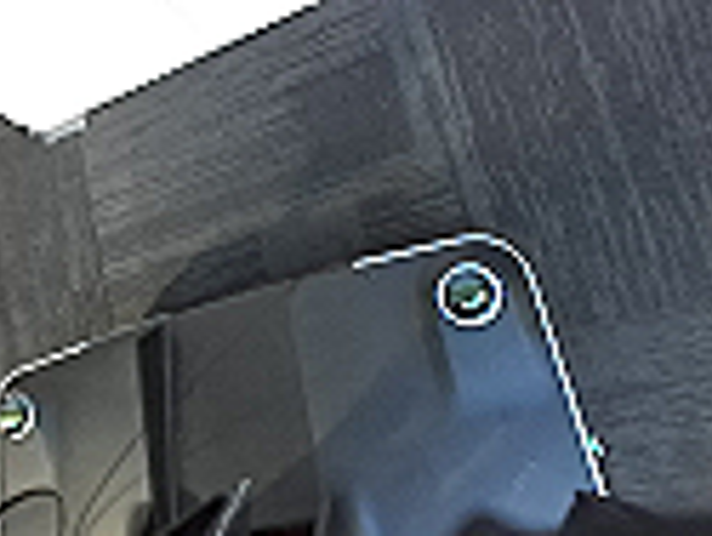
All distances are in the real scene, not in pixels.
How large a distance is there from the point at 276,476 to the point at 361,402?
12.9cm

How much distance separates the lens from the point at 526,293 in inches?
17.17

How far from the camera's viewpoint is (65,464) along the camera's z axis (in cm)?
54.4

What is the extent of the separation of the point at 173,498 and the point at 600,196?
64.6 cm

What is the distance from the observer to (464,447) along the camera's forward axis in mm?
431

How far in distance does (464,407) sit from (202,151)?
0.632 meters

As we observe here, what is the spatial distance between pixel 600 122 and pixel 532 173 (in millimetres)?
107

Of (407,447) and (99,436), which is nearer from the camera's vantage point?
(407,447)

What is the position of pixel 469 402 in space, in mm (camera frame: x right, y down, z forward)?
(98, 116, 436)

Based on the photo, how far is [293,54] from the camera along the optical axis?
81.4 centimetres

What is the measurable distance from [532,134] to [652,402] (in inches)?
15.10

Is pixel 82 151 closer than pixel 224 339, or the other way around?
pixel 224 339

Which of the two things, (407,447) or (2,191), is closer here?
(407,447)

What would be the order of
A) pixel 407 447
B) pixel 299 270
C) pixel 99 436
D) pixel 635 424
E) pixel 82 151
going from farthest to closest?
pixel 82 151 > pixel 299 270 > pixel 635 424 > pixel 99 436 > pixel 407 447

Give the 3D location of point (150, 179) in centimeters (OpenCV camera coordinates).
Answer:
(-36.7, -15.8, 86.7)

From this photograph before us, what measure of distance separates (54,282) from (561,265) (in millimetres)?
876

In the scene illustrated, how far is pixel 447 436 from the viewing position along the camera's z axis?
436mm

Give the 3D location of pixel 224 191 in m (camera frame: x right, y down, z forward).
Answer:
(-0.221, -0.130, 0.827)

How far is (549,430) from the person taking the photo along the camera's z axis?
41.5 cm

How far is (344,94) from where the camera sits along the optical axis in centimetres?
78.7

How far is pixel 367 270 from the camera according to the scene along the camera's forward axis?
1.584ft

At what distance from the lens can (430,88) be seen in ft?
2.470

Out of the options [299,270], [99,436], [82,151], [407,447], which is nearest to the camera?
[407,447]
